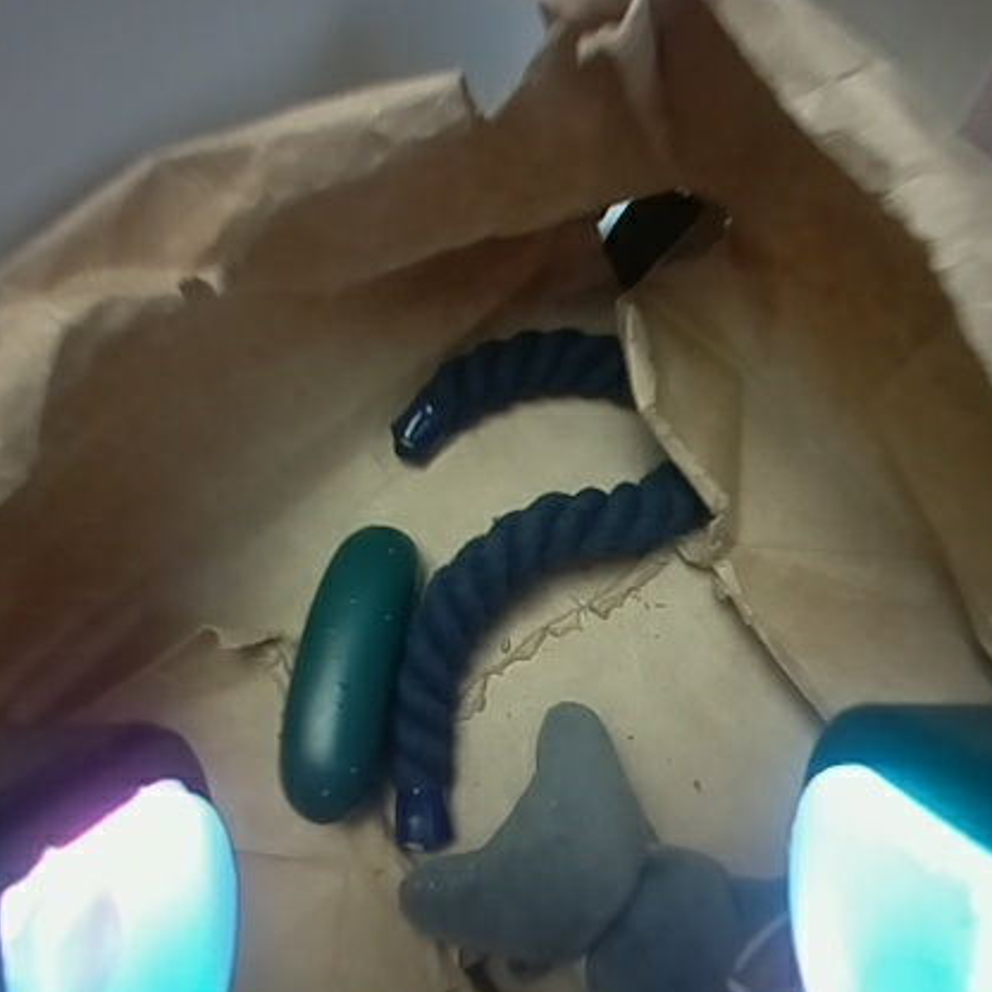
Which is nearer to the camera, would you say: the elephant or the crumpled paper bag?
elephant

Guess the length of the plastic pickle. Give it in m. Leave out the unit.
0.071

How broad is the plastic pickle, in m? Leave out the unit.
0.024

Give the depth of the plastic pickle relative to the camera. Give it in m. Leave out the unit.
0.181

